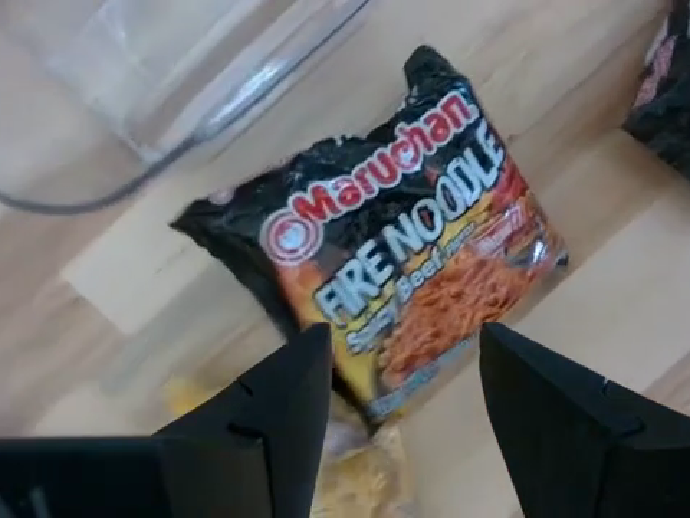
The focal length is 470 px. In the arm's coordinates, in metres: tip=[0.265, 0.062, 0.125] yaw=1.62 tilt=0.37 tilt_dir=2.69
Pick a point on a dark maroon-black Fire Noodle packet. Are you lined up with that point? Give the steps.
Dark maroon-black Fire Noodle packet: at (401, 266)
Where the gripper would land: (351, 306)
Gap right in the image ≈ 0.020 m
Gap up in the image ≈ 0.015 m
Image right, in the arm's axes = (cos(yaw), sin(yaw)) = (cos(1.62), sin(1.62)) = (-0.049, 0.999)
Image up, in the arm's axes = (-sin(yaw), cos(yaw)) = (-0.999, -0.049)
Move = gap right × image right + gap up × image up = 0.020 × (-0.049, 0.999) + 0.015 × (-0.999, -0.049) = (-0.016, 0.019) m
Goal = tip + move = (0.265, 0.062) + (-0.016, 0.019) = (0.249, 0.081) m
Length of the move = √((-0.016)² + 0.019²) = 0.025 m
Lined up (within 0.02 m)? 0.025 ≥ 0.02, so no
